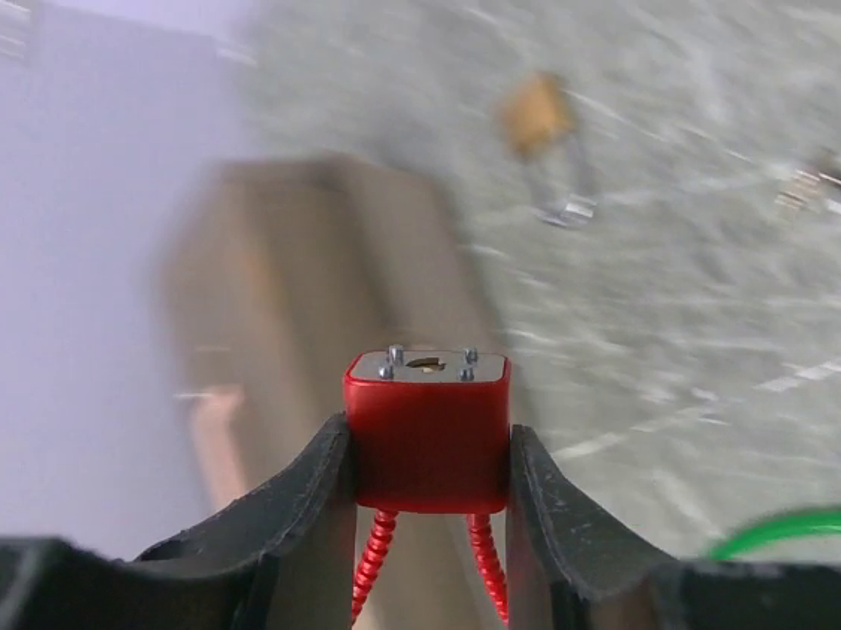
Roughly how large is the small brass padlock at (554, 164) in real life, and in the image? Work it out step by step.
True size ≈ 11.7 cm
Edge pixels: (523, 86), (579, 225)
Size in pixels = √((579 − 523)² + (225 − 86)²) = 150 px
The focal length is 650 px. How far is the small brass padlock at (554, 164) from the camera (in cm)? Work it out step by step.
Depth = focal length × true size / size in pixels = 650 × 11.7 / 150 = 50.7 cm
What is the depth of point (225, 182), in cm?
46.9
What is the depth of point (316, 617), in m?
0.092
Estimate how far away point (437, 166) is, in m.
0.596
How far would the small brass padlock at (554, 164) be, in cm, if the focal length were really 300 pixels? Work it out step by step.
Depth = focal length × true size / size in pixels = 300 × 11.7 / 150 = 23.4 cm
